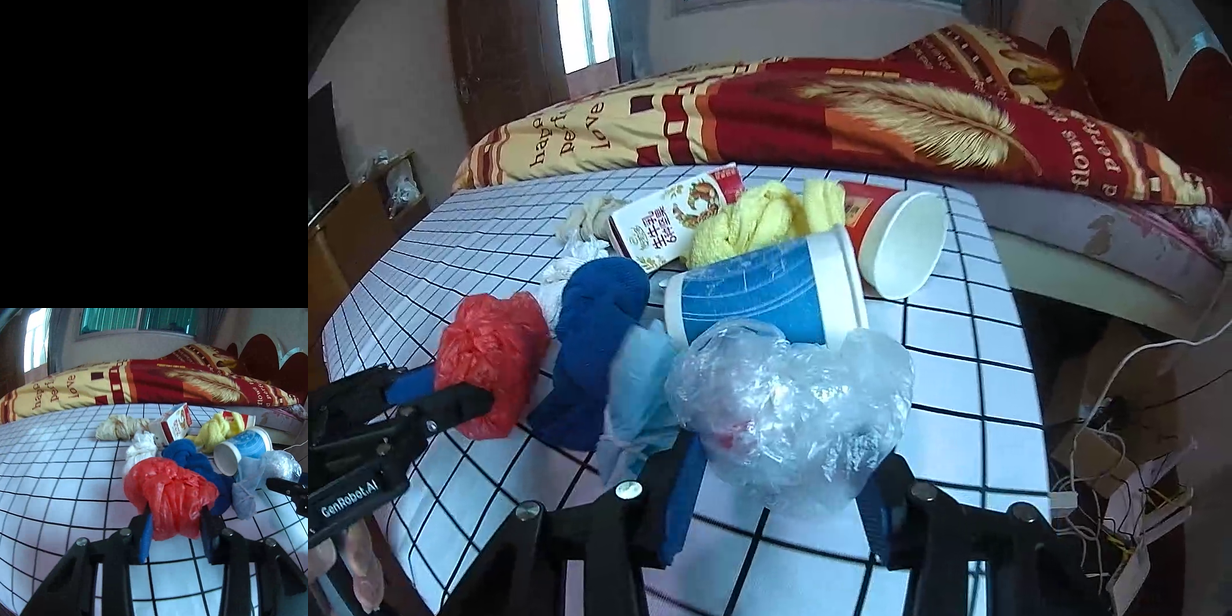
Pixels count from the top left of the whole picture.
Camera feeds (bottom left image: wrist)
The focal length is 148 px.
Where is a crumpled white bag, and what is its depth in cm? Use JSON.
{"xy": [140, 447], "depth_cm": 19.6}
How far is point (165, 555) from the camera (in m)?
0.127
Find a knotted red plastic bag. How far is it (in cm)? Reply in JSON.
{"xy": [170, 493], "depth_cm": 11.0}
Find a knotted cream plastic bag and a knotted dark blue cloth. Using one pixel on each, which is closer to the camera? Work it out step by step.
Knotted cream plastic bag: pixel (117, 428), depth: about 24.1 cm
Knotted dark blue cloth: pixel (194, 461), depth: about 18.2 cm
Compare the depths: 18.2 < 24.1
Closer to the camera: knotted dark blue cloth
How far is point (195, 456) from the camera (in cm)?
18.7
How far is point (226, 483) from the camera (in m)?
0.181
